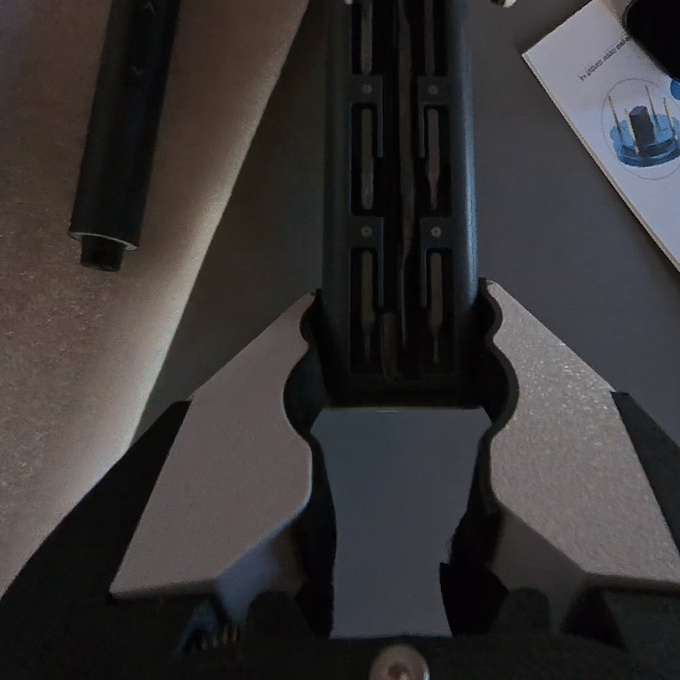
[INFO] estimated depth of the tray at (405, 159) (inches): 4.9
[INFO] deeper object, the surface at (378, 305) vs the surface at (16, 122): surface at (16, 122)
[INFO] the surface at (502, 419) camera depth (inches): 3.5
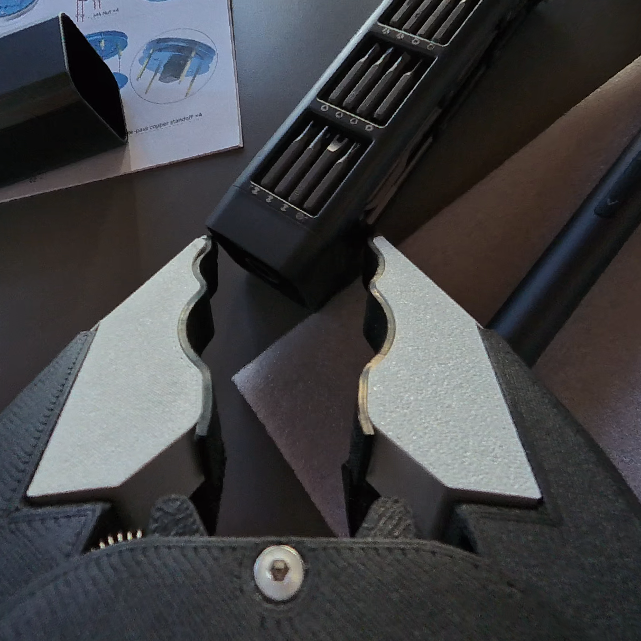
[INFO] estimated depth of the grey mat at (609, 428) (inches): 5.3
[INFO] deeper object, the bit tray at (395, 93) vs the surface at (160, 581): bit tray at (395, 93)
[INFO] the black driver handle at (625, 197) camera depth (inches): 5.2
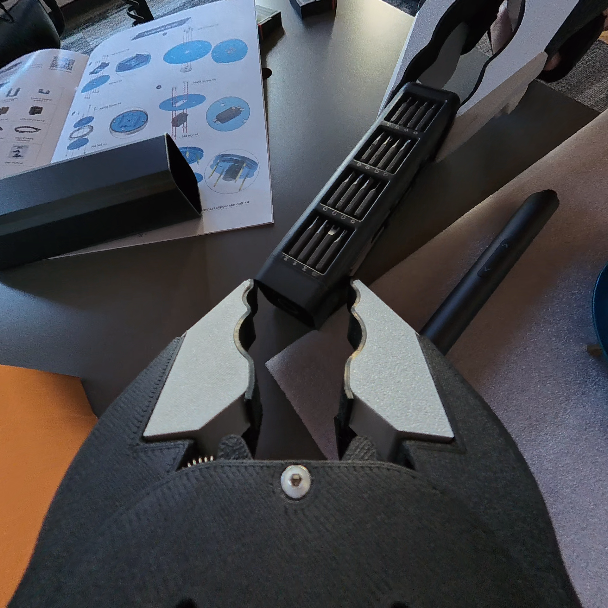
[INFO] estimated depth of the orange sheet at (36, 444) (inches): 4.4
[INFO] deeper object, the dark open-ended sleeve at (92, 197) vs the printed assembly sheet at (184, 98): printed assembly sheet
[INFO] the long black bit holder at (355, 184) camera depth (inches): 5.6
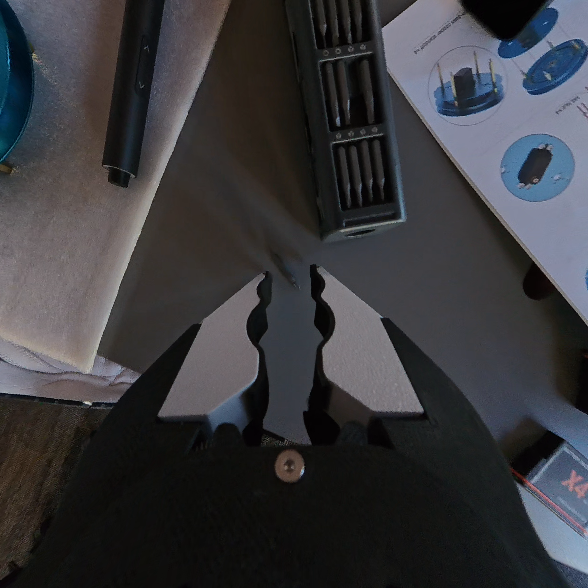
[INFO] estimated depth of the screwdriver at (133, 92) (inches): 5.3
[INFO] deeper object, the sheet at (509, 127) vs the bit case at (353, 127): sheet
[INFO] the surface at (26, 218) camera depth (inches): 5.9
